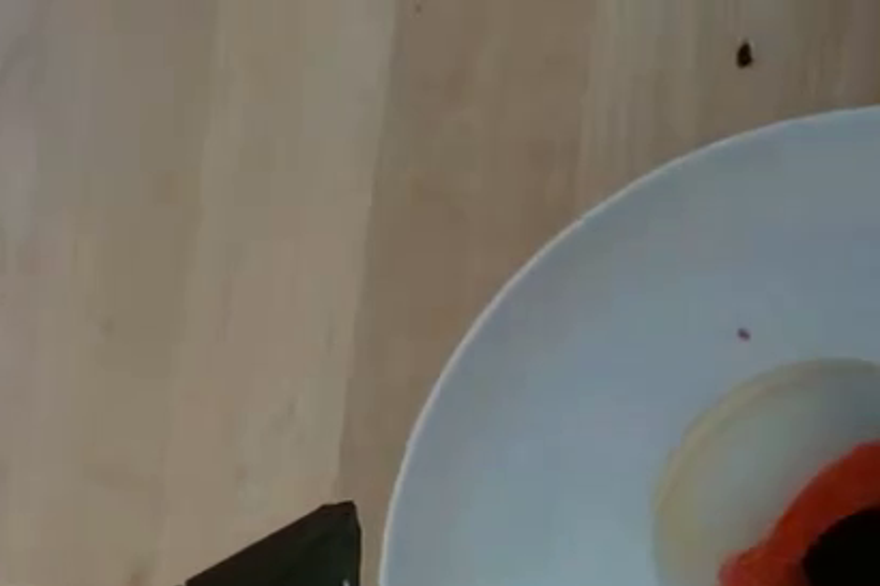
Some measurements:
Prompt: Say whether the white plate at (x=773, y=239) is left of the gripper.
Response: no

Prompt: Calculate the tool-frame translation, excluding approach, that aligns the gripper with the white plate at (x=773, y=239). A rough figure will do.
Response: It's 4 centimetres right and 4 centimetres up.

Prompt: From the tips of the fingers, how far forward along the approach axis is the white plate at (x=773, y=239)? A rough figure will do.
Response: 5 centimetres in the pointing direction.

